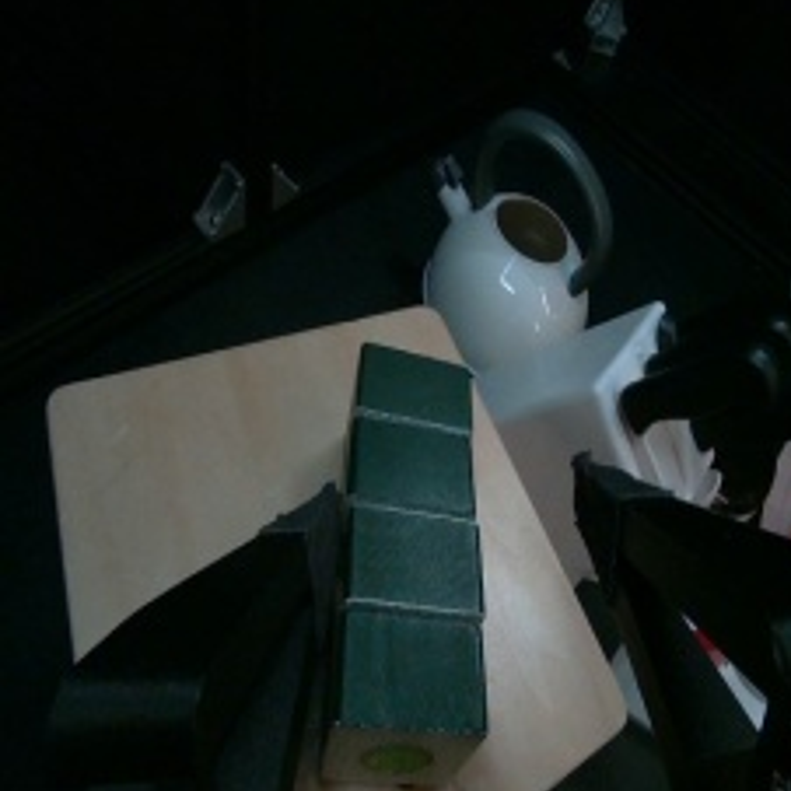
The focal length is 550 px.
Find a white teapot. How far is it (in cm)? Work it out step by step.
Location: (505, 278)
Opposite edges: (426, 300), (600, 183)
Size in the image = sqrt((600 - 426)^2 + (300 - 183)^2) = 210 px
True size ≈ 11.7 cm
Distance from the camera = focal length * true size / size in the image = 550 * 11.7 / 210 = 30.6 cm
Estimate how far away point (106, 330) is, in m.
0.31
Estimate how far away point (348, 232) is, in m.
0.40
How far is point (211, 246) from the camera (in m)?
0.34
